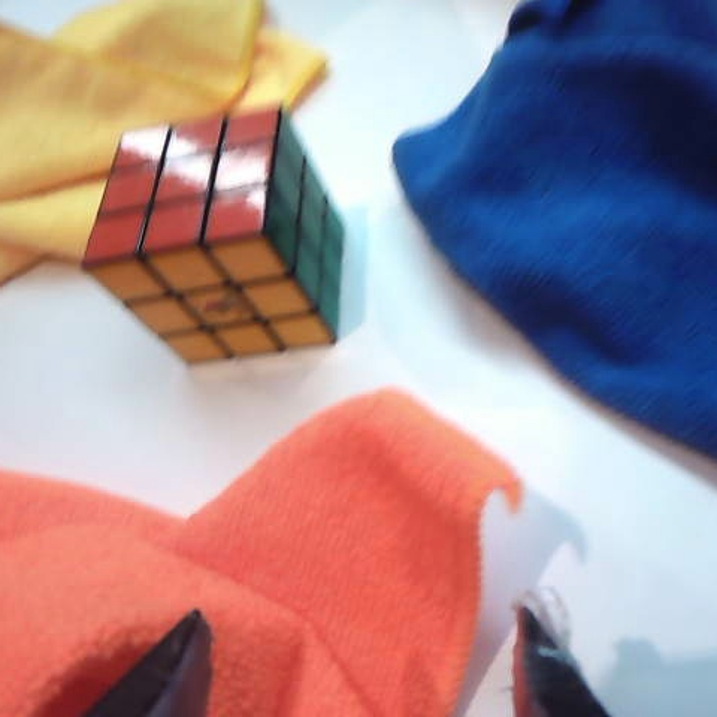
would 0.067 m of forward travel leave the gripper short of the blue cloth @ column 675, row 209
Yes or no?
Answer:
yes
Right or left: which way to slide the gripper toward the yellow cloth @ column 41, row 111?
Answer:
left
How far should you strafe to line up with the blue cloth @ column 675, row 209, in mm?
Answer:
80 to the right
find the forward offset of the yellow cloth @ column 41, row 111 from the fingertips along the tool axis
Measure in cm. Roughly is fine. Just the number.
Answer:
24
